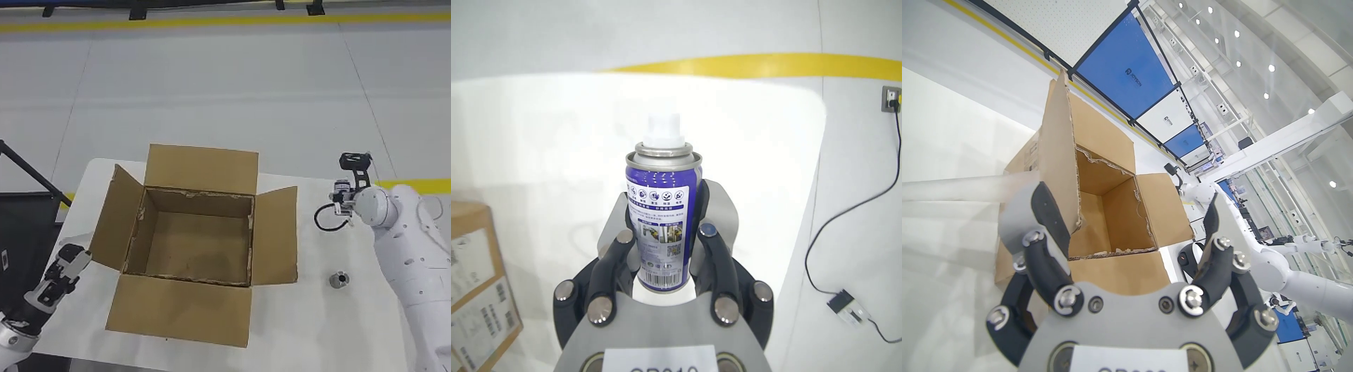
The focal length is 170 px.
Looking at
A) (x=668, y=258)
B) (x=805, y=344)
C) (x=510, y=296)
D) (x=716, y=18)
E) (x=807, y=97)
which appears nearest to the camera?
(x=668, y=258)

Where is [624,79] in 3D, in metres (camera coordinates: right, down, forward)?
(-0.047, -0.107, 0.172)

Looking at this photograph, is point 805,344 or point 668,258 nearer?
point 668,258

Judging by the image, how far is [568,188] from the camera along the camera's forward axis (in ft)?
0.66

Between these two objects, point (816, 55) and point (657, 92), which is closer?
point (657, 92)

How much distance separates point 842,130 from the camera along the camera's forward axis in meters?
0.67

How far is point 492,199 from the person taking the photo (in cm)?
21.1

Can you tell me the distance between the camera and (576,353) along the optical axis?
4.6cm

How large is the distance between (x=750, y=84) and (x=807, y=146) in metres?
0.09

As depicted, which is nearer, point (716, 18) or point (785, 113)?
point (785, 113)

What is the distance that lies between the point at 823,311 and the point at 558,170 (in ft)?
4.48

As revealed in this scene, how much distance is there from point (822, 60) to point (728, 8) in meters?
0.44

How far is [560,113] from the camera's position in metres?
0.18

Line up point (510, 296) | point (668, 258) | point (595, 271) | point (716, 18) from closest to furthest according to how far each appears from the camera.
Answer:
point (595, 271) → point (668, 258) → point (510, 296) → point (716, 18)

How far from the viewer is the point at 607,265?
72 millimetres

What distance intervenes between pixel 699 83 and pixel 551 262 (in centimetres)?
28.8

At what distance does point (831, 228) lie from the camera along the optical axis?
2.450 feet

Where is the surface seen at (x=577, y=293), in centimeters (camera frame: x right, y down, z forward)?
(-3.6, 4.3, 6.5)

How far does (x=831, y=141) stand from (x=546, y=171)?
977 millimetres

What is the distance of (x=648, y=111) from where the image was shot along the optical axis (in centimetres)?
17.7

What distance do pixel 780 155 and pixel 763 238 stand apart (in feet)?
0.32

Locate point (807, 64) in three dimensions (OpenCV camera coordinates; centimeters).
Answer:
(56.4, -49.0, 64.0)

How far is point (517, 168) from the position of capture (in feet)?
0.65
